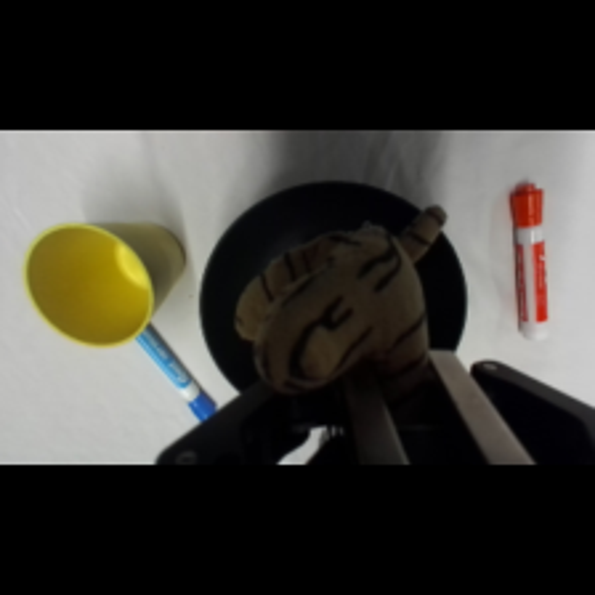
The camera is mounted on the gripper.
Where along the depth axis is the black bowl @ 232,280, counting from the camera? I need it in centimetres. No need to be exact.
23 cm.

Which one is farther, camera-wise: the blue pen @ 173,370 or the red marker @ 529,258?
the blue pen

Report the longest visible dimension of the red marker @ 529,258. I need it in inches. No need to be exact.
That's around 5 in.

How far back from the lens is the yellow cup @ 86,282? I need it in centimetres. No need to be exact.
About 24 cm from the camera.

